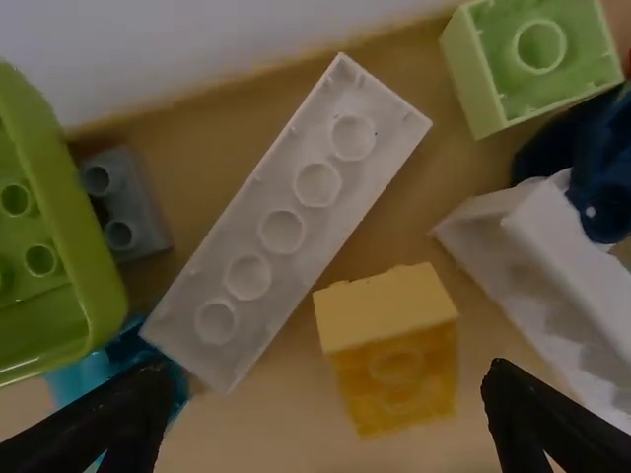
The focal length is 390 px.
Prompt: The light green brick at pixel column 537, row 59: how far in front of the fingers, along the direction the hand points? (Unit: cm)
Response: 3.8 centimeters

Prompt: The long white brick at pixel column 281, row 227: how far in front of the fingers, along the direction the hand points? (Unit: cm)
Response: 2.8 centimeters

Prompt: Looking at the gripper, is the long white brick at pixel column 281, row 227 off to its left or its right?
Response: left

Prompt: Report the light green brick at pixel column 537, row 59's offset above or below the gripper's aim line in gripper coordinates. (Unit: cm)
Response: 7.1 centimeters up

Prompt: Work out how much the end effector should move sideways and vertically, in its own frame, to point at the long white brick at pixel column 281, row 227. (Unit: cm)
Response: 1.2 centimeters to the left / 2.9 centimeters up

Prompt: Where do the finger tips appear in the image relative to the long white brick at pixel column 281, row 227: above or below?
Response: below

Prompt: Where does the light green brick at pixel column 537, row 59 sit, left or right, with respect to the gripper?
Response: right

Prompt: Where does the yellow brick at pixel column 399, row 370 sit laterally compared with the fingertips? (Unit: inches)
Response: 0.7 inches to the right

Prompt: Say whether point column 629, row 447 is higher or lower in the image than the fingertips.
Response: lower

